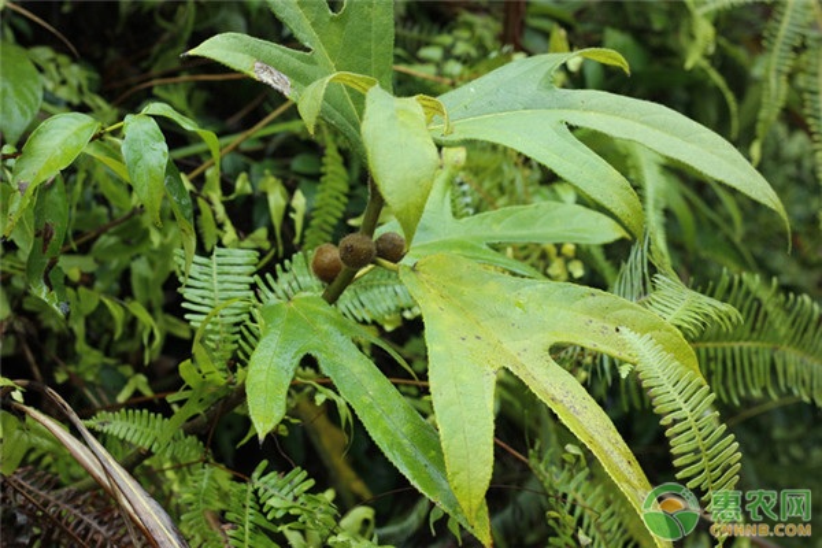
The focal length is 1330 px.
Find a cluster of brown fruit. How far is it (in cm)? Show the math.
Position in the image: (356, 254)
Endpoints: (311, 265), (404, 241)
Apparent size = √((404 − 311)² + (265 − 241)²) = 96 px
Actual size ≈ 4.1 cm
Distance from the camera = focal length × actual size ÷ apparent size = 1330 × 4.1 ÷ 96 = 56.8 cm
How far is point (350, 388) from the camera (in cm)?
54.5
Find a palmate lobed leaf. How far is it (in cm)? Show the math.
Position in the image: (555, 147)
Endpoints: (443, 95), (780, 202)
Apparent size = √((780 − 443)² + (202 − 95)²) = 354 px
Actual size ≈ 15.1 cm
Distance from the camera = focal length × actual size ÷ apparent size = 1330 × 15.1 ÷ 354 = 56.7 cm
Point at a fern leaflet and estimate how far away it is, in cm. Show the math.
Position in the image: (688, 419)
Endpoints: (628, 329), (725, 489)
Apparent size = √((725 − 628)² + (489 − 329)²) = 187 px
Actual size ≈ 7.7 cm
Distance from the camera = focal length × actual size ÷ apparent size = 1330 × 7.7 ÷ 187 = 54.8 cm
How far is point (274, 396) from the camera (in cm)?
52.6
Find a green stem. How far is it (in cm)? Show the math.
Position in the image: (363, 229)
Endpoints: (330, 303), (378, 189)
Apparent size = √((378 − 330)² + (303 − 189)²) = 124 px
Actual size ≈ 5.3 cm
Distance from the camera = focal length × actual size ÷ apparent size = 1330 × 5.3 ÷ 124 = 56.8 cm
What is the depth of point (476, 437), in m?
0.494
